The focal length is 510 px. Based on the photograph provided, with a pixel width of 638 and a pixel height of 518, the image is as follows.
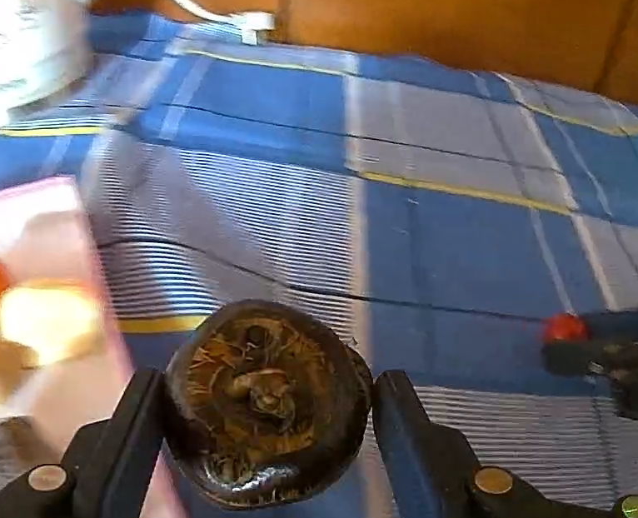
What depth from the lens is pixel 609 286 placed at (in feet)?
1.014

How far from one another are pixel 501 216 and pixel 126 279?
9.81 inches

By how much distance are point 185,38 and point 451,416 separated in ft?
1.444

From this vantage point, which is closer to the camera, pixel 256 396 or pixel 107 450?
pixel 107 450

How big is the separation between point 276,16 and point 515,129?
27.3 centimetres

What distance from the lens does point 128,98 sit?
384mm

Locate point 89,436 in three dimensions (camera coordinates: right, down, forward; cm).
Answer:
(-4.1, 3.3, 8.2)

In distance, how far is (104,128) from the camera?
12.96 inches

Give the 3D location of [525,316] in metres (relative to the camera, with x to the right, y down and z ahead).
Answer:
(0.121, 0.033, 0.281)

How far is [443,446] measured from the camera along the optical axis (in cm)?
8.5

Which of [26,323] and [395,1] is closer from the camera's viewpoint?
[26,323]

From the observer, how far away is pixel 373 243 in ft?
0.998

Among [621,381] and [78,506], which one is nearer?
[78,506]

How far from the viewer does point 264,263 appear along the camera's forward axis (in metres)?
0.278

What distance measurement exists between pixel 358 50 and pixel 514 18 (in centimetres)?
18.3

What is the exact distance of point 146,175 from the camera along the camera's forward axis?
304mm

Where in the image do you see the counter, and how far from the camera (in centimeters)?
(440, 248), 31.0 centimeters

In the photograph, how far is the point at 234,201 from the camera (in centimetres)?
30.9
